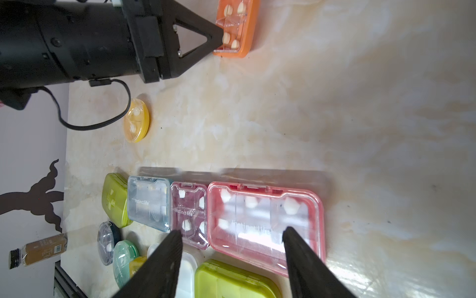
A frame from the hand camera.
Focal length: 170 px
The distance from the fingertips to the pink pillbox seen at (265, 221) is 7.2 centimetres.
Measured at the fingertips, my distance to the yellow round pillbox seen at (136, 121) is 28.9 centimetres.
